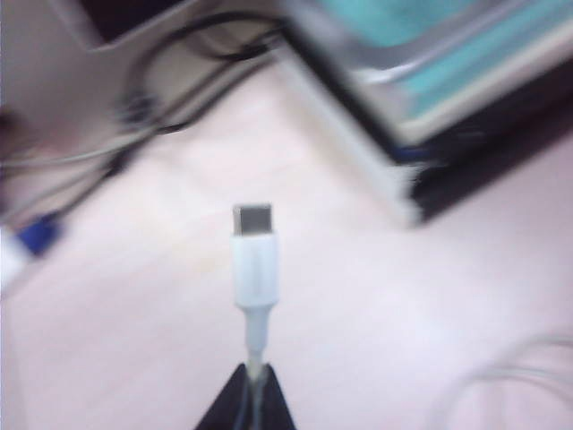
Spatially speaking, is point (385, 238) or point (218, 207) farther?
point (218, 207)

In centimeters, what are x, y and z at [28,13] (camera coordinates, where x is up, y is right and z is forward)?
(15.5, -20.3, 30.9)

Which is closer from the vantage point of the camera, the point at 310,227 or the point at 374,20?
the point at 374,20

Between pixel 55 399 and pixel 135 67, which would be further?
pixel 135 67

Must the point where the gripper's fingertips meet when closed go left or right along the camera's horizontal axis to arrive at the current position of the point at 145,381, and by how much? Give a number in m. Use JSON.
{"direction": "left", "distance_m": 0.098}

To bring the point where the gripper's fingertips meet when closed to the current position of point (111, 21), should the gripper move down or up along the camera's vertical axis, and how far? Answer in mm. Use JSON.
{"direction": "up", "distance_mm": 126}

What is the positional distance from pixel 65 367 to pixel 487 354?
0.304 m

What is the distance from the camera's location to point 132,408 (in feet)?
0.946

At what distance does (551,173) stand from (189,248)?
28.8cm

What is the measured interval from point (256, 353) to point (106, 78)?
14.48 inches

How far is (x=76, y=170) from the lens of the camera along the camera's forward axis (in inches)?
16.06

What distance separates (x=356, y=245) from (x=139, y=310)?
0.179m

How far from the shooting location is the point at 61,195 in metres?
0.397

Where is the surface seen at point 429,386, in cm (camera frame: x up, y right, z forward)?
(-10.7, 8.5, 25.6)

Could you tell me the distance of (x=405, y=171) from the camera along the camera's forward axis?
27.5 cm

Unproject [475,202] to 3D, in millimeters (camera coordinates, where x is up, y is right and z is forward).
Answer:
(10, 136, 305)

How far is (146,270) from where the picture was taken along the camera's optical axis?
339 millimetres

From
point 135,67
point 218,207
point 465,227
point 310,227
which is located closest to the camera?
point 465,227

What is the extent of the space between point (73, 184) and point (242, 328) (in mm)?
233

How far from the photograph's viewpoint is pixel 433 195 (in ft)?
0.932

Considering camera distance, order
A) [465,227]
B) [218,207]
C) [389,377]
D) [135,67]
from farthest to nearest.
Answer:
[135,67], [218,207], [465,227], [389,377]

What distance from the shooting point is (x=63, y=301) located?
0.342 meters

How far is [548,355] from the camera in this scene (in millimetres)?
250

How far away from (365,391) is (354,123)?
18.6 cm

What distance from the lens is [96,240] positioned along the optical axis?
0.365 metres

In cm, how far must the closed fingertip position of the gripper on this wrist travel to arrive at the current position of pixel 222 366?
21.0

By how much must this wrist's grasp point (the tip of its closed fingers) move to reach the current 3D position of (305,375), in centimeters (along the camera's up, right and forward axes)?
(-6.9, 1.7, 17.9)
